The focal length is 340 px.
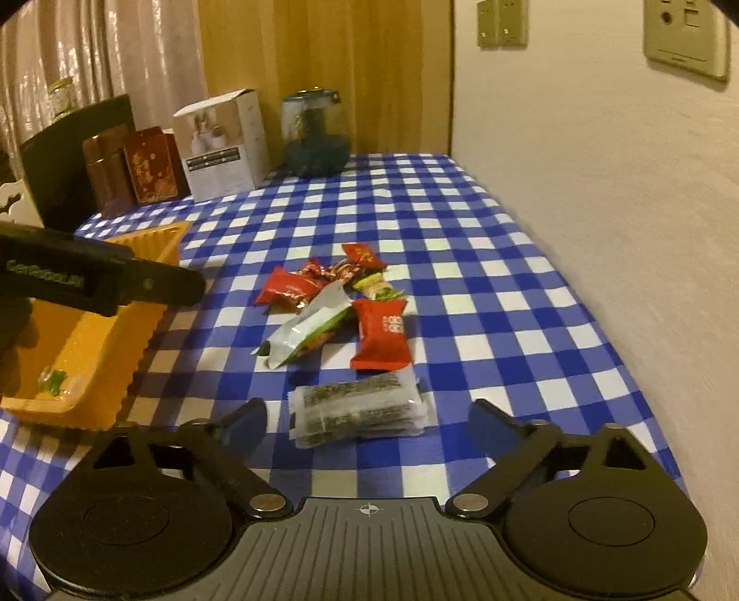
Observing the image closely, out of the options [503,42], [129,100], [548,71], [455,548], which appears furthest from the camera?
[129,100]

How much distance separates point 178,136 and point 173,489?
64.1 cm

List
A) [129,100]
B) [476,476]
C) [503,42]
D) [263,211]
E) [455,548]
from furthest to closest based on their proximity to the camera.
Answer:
1. [129,100]
2. [263,211]
3. [503,42]
4. [476,476]
5. [455,548]

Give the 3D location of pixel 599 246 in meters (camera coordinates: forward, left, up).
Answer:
(0.271, -0.221, 0.070)

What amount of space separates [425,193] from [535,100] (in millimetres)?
233

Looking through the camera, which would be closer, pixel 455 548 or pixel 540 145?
pixel 455 548

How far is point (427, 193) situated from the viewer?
0.52 meters

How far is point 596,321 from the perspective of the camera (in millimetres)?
281

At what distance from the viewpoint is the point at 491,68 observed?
41.1 centimetres

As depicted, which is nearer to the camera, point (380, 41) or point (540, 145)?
point (540, 145)

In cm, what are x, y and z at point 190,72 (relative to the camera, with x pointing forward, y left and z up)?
(110.5, 79.9, 111.6)

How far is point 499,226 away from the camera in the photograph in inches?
16.62

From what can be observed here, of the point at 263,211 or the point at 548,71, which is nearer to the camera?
the point at 548,71

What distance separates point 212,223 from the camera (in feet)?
1.61

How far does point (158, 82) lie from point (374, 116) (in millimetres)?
1272

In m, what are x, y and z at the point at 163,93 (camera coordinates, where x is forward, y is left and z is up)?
(1.130, 0.941, 1.044)

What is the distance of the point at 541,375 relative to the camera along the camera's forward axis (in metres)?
0.24

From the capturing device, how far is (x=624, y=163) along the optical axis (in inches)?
8.32

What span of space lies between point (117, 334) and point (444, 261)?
12.76 inches

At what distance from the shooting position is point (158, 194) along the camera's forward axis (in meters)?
0.59

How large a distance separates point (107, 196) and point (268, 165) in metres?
0.36

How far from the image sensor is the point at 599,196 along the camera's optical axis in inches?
10.11

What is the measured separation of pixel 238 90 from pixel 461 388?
621 millimetres
